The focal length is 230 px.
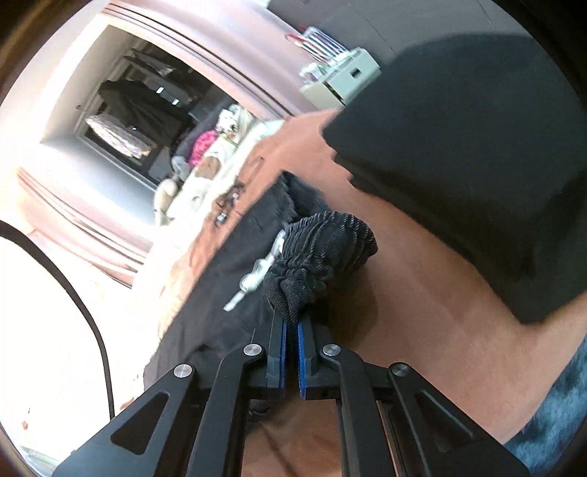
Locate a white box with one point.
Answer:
(341, 80)

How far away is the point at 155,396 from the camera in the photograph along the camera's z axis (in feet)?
0.158

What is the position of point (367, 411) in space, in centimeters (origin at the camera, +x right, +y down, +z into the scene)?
(2.0, 4.2, 4.5)

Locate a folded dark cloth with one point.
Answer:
(469, 161)

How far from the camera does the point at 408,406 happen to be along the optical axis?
0.148ft

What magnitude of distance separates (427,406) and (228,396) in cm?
5.6

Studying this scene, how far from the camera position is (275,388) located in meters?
0.061

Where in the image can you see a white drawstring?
(256, 275)

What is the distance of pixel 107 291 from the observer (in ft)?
4.525

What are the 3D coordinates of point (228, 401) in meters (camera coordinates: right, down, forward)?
(-0.016, 0.041, 0.049)

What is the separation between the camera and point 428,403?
0.046 metres

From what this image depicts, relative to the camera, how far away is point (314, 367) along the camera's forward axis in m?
0.068

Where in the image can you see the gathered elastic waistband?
[323, 253]

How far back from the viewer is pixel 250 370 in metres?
0.067

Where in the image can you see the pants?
(227, 286)

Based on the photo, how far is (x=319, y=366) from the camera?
0.229ft

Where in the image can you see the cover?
[422,312]
